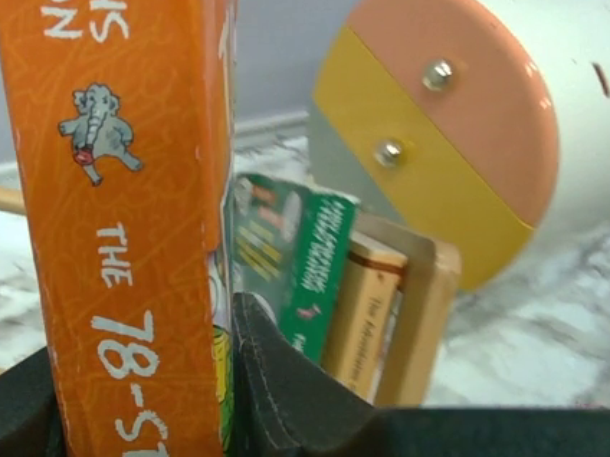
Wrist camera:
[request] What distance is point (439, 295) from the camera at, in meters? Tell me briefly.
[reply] 0.286 meters.
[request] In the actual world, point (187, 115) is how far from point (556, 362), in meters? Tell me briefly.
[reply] Somewhere around 0.586 meters.
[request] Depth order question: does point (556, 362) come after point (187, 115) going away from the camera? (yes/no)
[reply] yes
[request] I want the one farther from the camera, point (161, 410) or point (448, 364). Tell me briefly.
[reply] Probably point (448, 364).
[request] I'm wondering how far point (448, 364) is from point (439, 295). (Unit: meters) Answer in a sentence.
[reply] It's about 0.289 meters.
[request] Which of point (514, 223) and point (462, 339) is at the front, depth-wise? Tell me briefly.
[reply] Going with point (514, 223).
